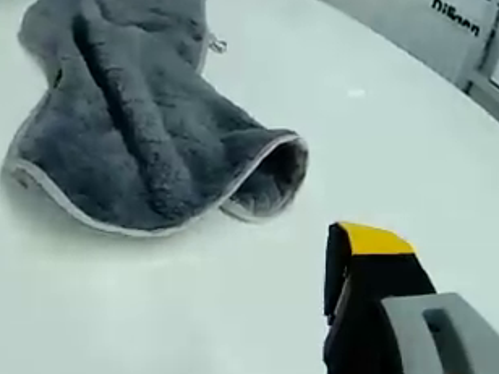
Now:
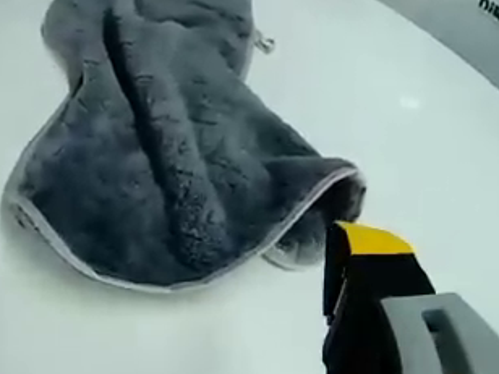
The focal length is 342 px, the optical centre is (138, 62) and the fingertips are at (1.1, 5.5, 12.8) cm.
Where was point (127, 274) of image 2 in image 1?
[114, 221]
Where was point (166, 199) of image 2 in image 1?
[139, 165]
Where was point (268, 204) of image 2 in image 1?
[224, 167]
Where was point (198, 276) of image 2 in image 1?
[172, 222]
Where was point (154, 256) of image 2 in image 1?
[135, 208]
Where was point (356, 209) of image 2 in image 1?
[301, 171]
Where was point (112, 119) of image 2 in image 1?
[89, 104]
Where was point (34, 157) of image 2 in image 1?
[26, 136]
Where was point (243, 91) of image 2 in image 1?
[199, 81]
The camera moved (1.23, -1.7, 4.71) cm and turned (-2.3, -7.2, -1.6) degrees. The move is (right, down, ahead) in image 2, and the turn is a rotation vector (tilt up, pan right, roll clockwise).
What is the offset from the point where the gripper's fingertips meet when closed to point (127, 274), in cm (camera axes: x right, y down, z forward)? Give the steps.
Same point in image 1: (114, 221)
Lens distortion: too large to triangulate
Estimated depth ≈ 14.7 cm
Right of the camera ≈ -0.6 cm
Down from the camera ≈ 10.6 cm
Offset = (right, down, depth) - fingertips = (-0.6, 10.6, 14.7) - (1.1, 5.5, 12.8) = (-1.7, 5.1, 1.9) cm
Is that point where the fingertips would close? no
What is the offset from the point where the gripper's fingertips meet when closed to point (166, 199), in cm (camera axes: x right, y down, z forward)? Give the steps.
Same point in image 1: (139, 165)
Lens distortion: too large to triangulate
Estimated depth ≈ 19.3 cm
Right of the camera ≈ 1.6 cm
Down from the camera ≈ 8.3 cm
Offset = (right, down, depth) - fingertips = (1.6, 8.3, 19.3) - (1.1, 5.5, 12.8) = (0.5, 2.8, 6.5) cm
Is that point where the fingertips would close? no
